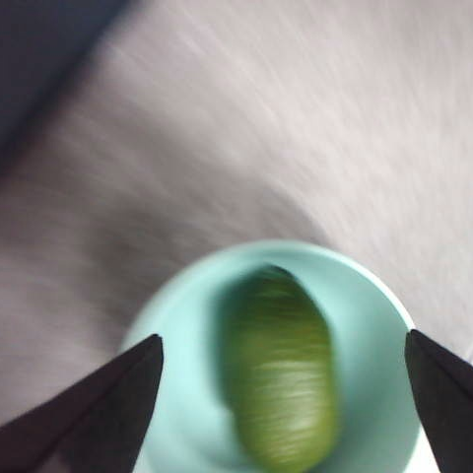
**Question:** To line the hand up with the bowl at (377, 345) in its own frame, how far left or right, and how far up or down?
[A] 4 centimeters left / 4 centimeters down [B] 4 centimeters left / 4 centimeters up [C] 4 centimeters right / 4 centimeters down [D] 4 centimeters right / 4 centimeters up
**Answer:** C

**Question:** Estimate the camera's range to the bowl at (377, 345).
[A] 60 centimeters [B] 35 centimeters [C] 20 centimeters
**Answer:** C

